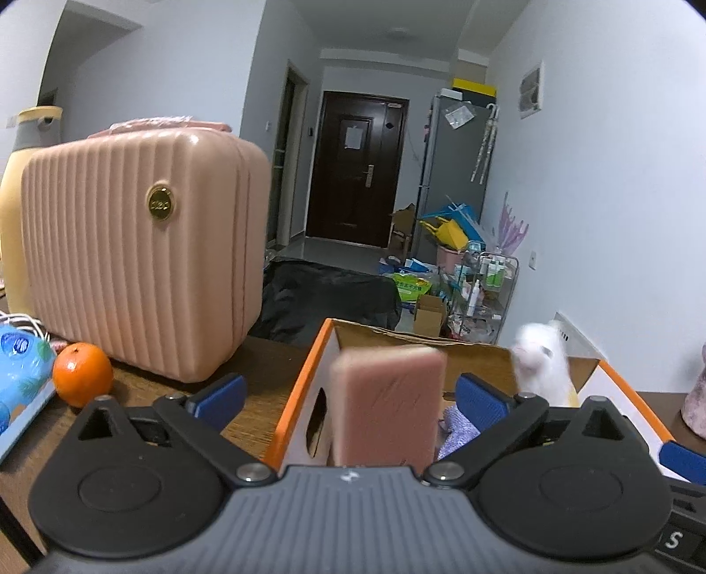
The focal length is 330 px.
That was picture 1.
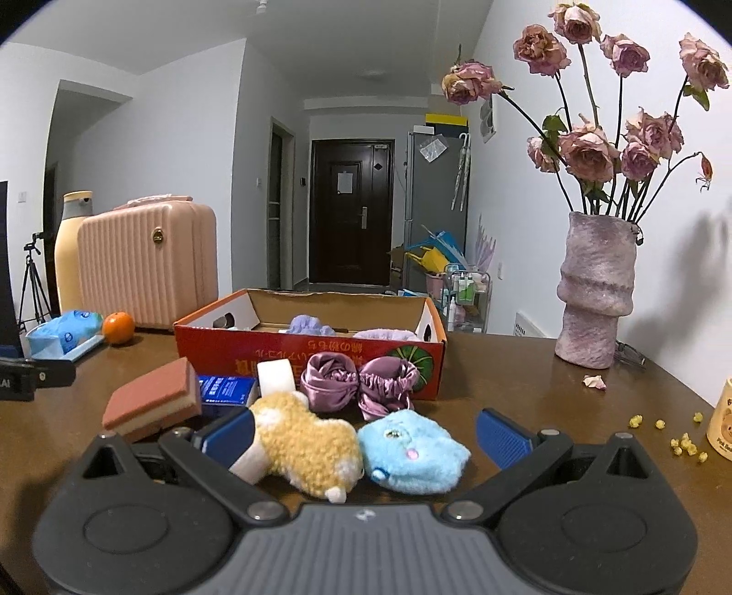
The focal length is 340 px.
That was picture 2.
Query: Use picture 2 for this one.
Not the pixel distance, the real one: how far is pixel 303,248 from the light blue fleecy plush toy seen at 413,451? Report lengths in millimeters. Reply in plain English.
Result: Around 4732 millimetres, point to point.
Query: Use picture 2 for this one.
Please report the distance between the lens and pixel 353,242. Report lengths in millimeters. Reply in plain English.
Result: The depth is 4797 millimetres.
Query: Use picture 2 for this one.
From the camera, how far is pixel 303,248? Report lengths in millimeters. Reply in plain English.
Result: About 4700 millimetres from the camera.
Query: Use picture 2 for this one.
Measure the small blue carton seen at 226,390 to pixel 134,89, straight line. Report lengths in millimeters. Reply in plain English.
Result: That's roughly 3929 millimetres.
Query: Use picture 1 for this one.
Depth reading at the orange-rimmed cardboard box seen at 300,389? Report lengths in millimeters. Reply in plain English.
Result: Maybe 210 millimetres.
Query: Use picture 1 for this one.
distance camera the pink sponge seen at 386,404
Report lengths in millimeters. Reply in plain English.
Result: 123 millimetres, roughly.
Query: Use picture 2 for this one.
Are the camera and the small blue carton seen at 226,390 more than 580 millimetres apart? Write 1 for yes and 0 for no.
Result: 0
